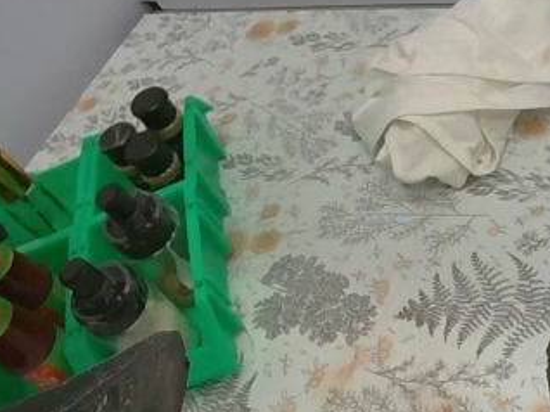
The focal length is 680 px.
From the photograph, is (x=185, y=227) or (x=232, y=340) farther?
(x=185, y=227)

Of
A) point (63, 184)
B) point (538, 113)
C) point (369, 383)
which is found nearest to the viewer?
point (369, 383)

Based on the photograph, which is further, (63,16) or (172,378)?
(63,16)

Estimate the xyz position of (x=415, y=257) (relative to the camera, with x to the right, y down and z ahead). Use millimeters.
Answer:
(125, 45, 592)

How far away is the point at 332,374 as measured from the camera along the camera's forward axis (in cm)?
55.3

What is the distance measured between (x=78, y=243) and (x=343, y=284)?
0.815ft

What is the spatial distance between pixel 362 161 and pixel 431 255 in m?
0.15

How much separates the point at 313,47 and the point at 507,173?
1.105 ft

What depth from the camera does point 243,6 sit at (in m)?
1.01

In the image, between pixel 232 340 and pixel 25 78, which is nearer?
pixel 232 340

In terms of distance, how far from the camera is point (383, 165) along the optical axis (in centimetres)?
67.9

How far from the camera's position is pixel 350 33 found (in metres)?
0.84

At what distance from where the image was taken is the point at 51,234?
0.71 meters

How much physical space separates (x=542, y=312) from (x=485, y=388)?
77mm

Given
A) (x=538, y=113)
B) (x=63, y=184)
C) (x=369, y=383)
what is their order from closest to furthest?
(x=369, y=383) < (x=538, y=113) < (x=63, y=184)

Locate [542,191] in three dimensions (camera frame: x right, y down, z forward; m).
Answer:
(0.237, -0.014, 0.580)

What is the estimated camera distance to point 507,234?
0.57 meters

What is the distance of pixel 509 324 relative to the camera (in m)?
0.51

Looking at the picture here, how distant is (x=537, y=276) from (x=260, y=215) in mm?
291

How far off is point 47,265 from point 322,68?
1.237 ft

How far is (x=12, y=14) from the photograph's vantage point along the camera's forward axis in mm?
959

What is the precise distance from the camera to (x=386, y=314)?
0.57m

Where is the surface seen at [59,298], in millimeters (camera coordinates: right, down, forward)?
(-189, 84, 631)
